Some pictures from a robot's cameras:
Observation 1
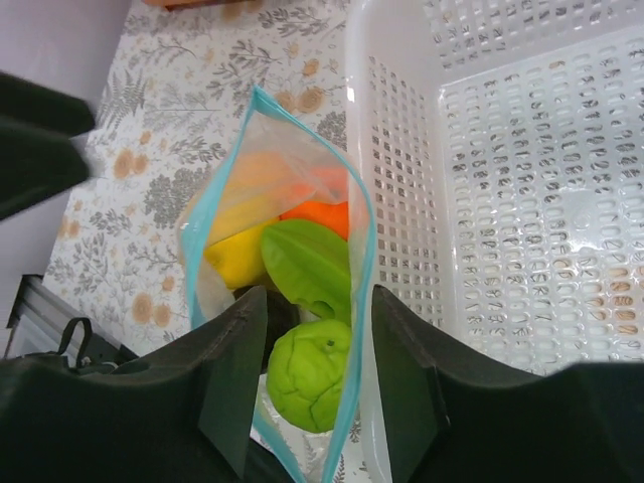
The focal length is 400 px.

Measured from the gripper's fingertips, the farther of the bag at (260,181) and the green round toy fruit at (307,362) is the bag.
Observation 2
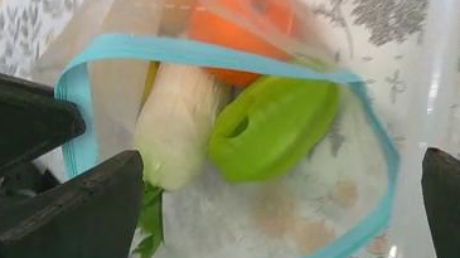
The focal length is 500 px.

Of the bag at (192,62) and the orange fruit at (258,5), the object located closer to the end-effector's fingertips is the bag.
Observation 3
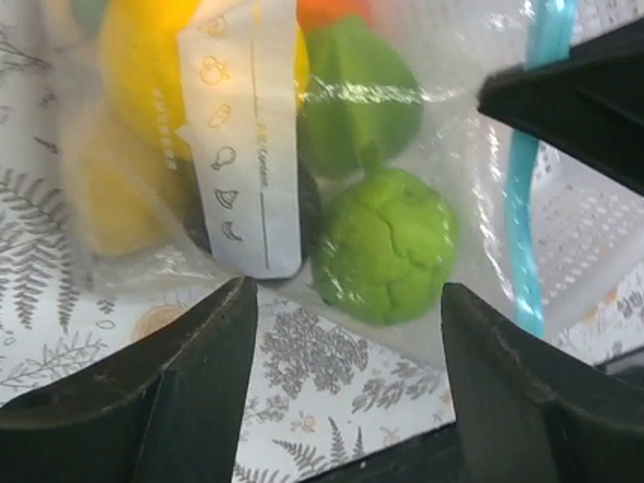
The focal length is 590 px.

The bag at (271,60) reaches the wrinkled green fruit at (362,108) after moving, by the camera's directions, 0.031m right, 0.013m down and 0.021m forward.
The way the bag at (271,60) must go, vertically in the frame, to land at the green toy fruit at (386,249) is down.
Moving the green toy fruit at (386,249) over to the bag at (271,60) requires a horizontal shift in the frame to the left.
